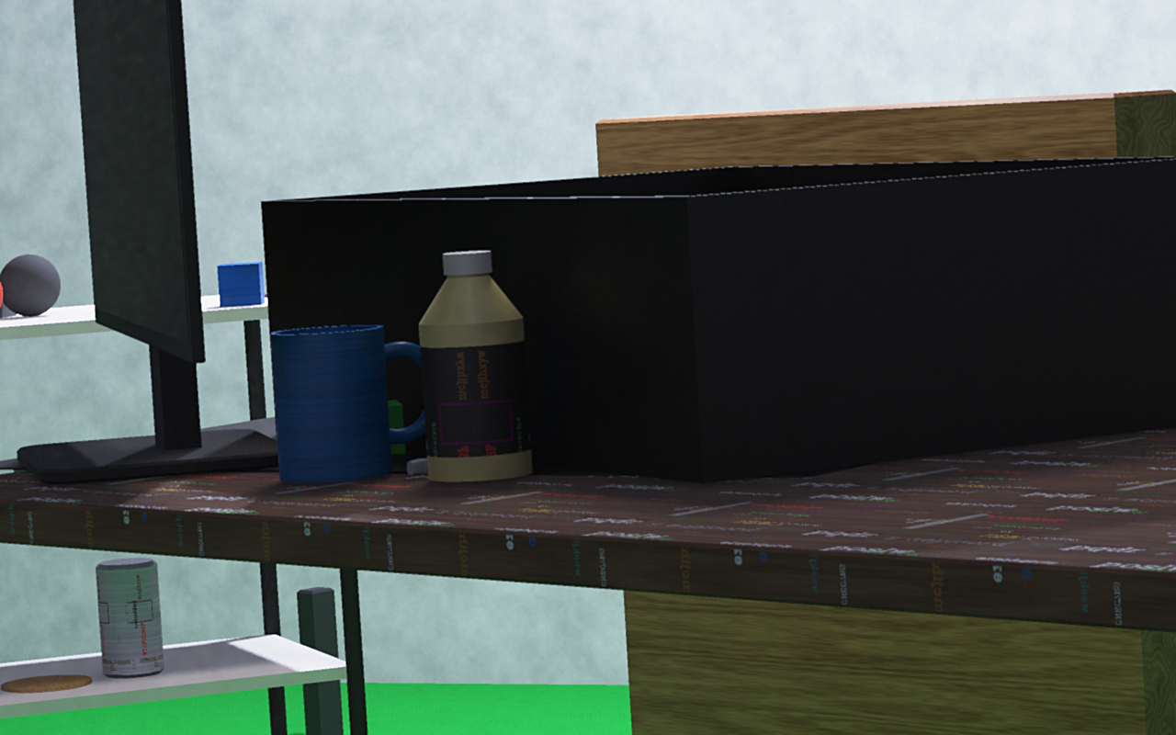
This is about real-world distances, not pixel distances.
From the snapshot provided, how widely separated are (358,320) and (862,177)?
1.322ft

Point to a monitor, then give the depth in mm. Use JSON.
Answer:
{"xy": [144, 245], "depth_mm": 2594}

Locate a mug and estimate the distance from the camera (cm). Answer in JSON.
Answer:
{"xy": [335, 402], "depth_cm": 246.1}

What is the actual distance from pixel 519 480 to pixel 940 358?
26.9 centimetres

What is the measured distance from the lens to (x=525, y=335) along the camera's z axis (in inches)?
98.33

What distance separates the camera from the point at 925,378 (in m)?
2.40

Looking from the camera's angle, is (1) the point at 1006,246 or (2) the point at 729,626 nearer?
(1) the point at 1006,246

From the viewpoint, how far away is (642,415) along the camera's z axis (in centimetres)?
237.6

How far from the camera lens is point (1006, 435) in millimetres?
2427

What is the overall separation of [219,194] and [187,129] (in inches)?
174.42

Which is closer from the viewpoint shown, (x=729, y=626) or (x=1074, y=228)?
(x=1074, y=228)

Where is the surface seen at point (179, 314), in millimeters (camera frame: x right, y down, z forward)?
(-254, -33, 2441)

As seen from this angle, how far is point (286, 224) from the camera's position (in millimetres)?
2796

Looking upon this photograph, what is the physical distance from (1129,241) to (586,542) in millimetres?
533

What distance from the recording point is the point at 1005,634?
4006 millimetres

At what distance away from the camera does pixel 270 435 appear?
9.338 ft

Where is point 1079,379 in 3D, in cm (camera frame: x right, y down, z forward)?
(30.7, 0.8, 245.2)

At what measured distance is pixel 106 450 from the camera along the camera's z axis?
2680 millimetres

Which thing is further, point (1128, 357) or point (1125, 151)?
point (1125, 151)
